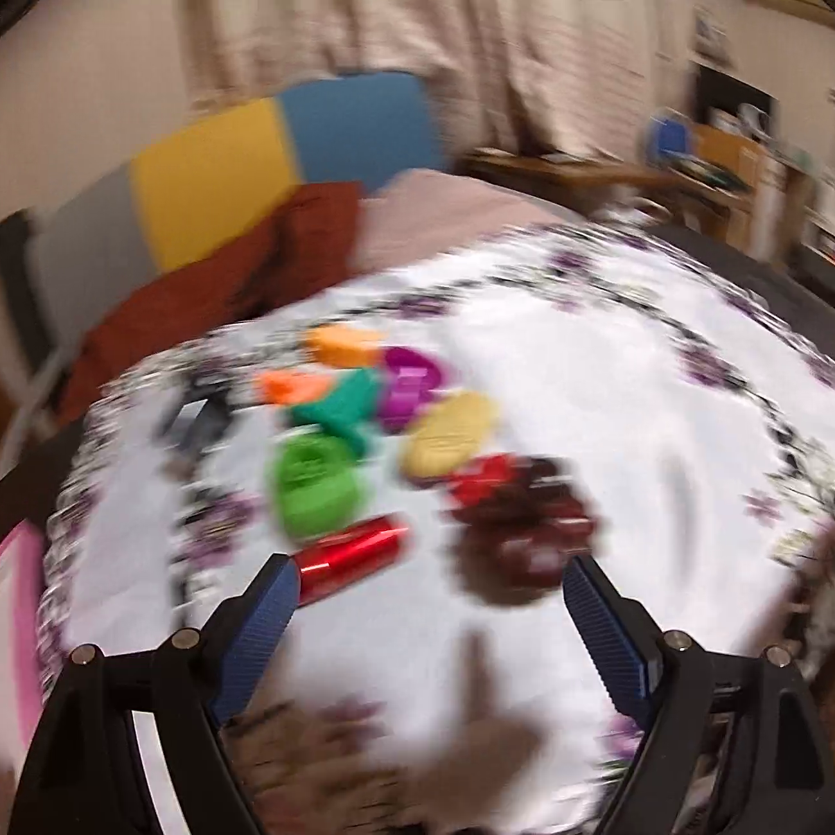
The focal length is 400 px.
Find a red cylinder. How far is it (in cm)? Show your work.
Position in the image: (352, 559)
Endpoints: (337, 534), (360, 581)
Apparent span = sqrt((360 - 337)^2 + (581 - 534)^2) = 52 px
Real span: about 2.6 cm
Depth = focal length * real span / apparent span = 400 * 2.6 / 52 = 20.0 cm
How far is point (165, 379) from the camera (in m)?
0.382
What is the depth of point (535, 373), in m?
0.299
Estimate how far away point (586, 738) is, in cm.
12.7
